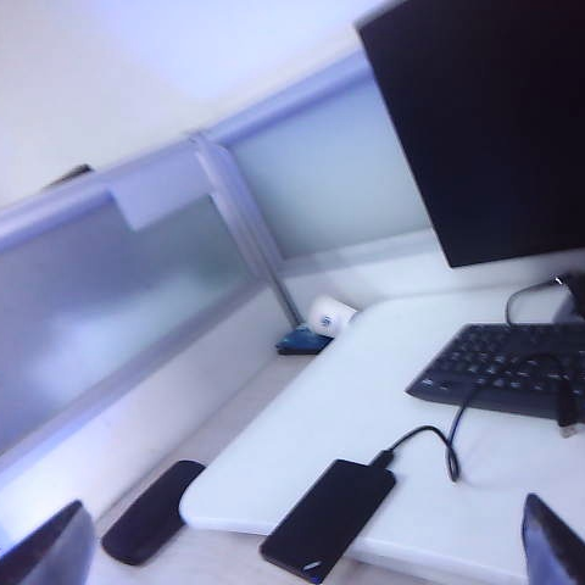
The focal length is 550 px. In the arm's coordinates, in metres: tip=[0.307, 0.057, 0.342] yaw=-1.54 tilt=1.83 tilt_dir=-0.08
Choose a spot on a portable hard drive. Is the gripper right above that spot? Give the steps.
Portable hard drive: at (312, 536)
Going straight down, the gripper lands: below the picture
Gap right in the picture ≈ -0.141 m
Gap up in the picture ≈ 0.327 m
Picture right, in the arm's axes = (cos(yaw), sin(yaw)) = (cos(-1.54), sin(-1.54)) = (0.031, -1.000)
Picture up, in the arm's axes = (-sin(yaw), cos(yaw)) = (1.000, 0.031)
Move = gap right × picture right + gap up × picture up = -0.141 × (0.031, -1.000) + 0.327 × (1.000, 0.031) = (0.323, 0.151) m
New position = tip + move = (0.307, 0.057) + (0.323, 0.151) = (0.630, 0.208) m
Length of the move = √(0.323² + 0.151²) = 0.357 m
Lined up (within 0.02 m)? 0.357 ≥ 0.02, so no
